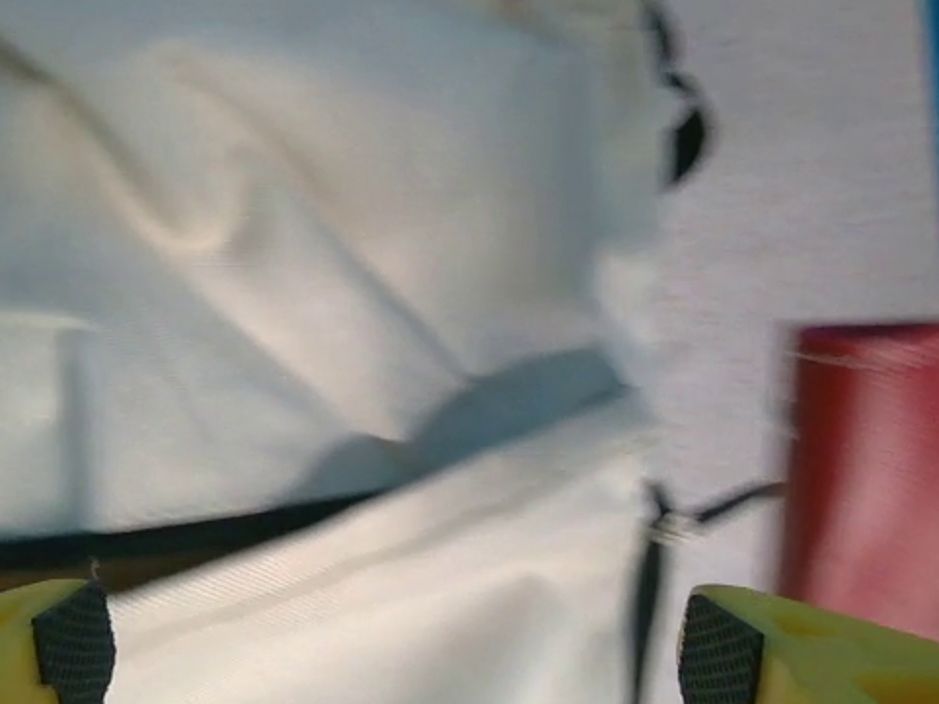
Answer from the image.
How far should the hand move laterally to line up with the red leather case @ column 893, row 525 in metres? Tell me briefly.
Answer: Estimate: 0.089 meters to the right.
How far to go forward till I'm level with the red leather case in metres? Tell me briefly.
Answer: It's 0.038 meters.
